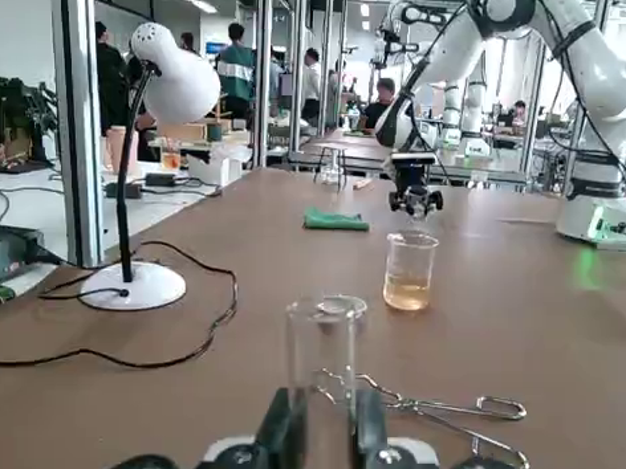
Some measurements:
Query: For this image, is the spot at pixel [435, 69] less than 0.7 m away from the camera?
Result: no
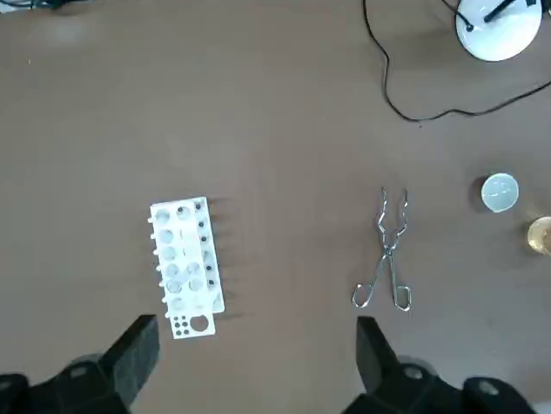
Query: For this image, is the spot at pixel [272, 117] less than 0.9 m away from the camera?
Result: yes
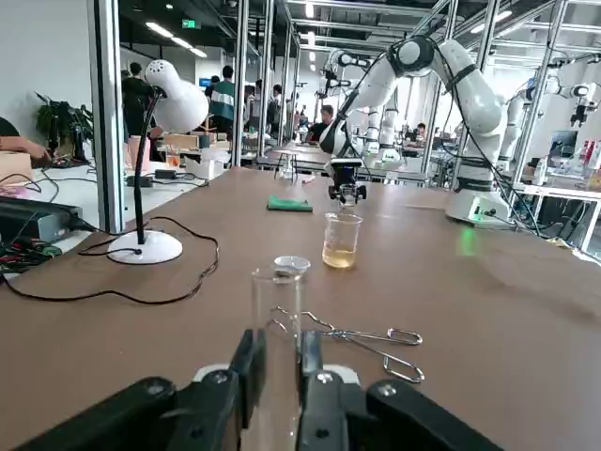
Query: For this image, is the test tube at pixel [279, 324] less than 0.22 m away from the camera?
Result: yes
